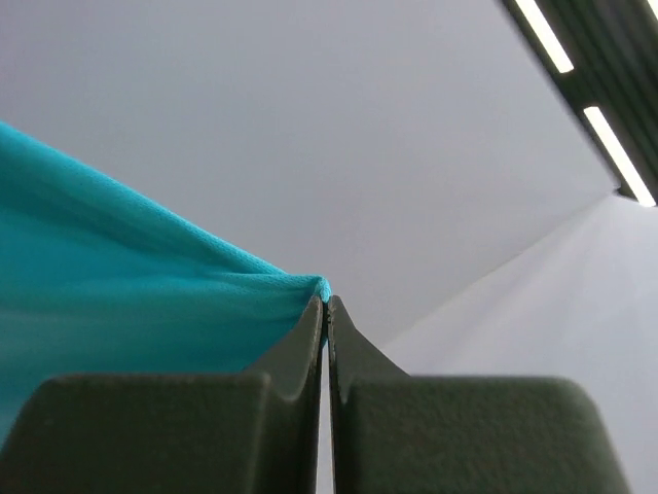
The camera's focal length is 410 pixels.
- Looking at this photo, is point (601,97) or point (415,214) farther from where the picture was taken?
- Point (601,97).
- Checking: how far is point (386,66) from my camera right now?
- Approximately 64.2 centimetres.
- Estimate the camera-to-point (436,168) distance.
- Approximately 68.1 centimetres.
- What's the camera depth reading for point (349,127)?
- Approximately 67.3 centimetres.
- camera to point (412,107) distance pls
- Approximately 65.7 centimetres.
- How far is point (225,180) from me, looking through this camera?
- Approximately 71.1 centimetres.
